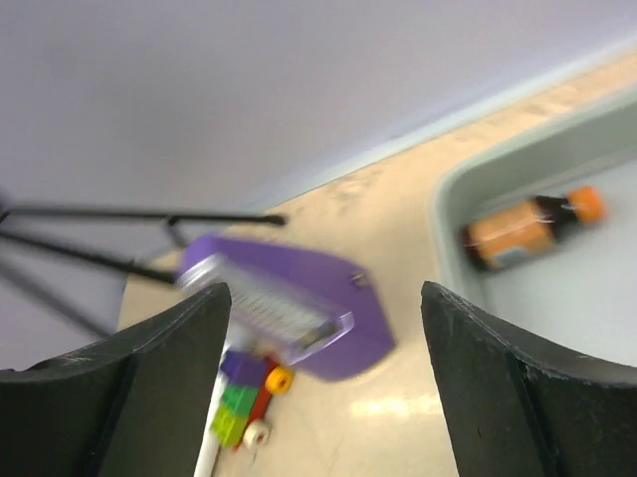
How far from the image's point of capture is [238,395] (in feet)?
1.378

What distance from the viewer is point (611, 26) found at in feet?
1.162

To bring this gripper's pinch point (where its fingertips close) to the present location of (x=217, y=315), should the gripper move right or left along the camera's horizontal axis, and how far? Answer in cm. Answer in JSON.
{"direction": "left", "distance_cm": 3.6}

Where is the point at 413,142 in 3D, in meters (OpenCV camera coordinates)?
(0.104, -0.122, 0.465)

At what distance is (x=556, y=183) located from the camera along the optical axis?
33.8 cm

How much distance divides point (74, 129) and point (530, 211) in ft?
1.676

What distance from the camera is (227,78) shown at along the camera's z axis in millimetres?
405

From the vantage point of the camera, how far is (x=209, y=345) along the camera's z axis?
0.408 ft

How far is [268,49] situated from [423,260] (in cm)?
25.9

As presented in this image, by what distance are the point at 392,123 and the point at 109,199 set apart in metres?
0.447

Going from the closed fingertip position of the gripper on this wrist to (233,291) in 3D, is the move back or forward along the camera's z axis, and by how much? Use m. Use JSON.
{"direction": "forward", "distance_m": 0.145}

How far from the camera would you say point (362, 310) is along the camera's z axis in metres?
0.373

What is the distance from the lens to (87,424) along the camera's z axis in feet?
0.203

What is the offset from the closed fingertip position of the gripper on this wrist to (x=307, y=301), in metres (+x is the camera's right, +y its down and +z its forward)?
(-0.015, 0.029, 0.175)

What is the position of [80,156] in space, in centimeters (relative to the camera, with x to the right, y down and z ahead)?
(-32.9, -11.8, 51.8)

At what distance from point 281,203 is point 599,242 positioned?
15.30 inches

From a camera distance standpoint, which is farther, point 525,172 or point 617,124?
point 525,172

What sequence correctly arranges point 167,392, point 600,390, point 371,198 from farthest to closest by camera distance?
point 371,198, point 167,392, point 600,390

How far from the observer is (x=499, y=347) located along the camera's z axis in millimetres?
84

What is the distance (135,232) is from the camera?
699 mm

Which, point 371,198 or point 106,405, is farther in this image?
point 371,198

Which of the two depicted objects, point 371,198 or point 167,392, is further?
point 371,198

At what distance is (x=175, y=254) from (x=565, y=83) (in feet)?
2.044

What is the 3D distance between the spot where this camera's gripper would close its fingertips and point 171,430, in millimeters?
71

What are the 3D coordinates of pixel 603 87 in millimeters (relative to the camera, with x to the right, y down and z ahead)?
(253, -143, 352)

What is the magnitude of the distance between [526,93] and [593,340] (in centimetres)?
25.4

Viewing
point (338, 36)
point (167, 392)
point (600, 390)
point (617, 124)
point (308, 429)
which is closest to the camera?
point (600, 390)
